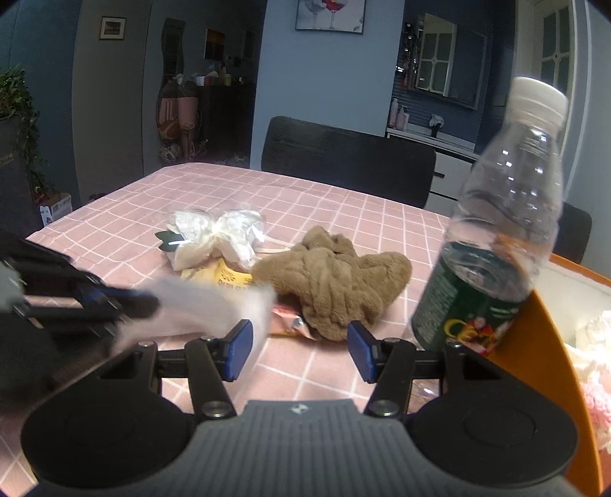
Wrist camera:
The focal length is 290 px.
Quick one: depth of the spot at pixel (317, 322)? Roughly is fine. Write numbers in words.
Two hundred four millimetres
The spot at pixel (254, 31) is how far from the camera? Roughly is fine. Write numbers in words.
Two thousand nine hundred sixty-seven millimetres
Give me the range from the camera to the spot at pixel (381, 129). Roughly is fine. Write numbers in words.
One thousand six hundred one millimetres
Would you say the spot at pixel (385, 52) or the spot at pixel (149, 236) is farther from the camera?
The spot at pixel (385, 52)
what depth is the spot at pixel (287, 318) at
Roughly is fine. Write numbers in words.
Two hundred twelve millimetres
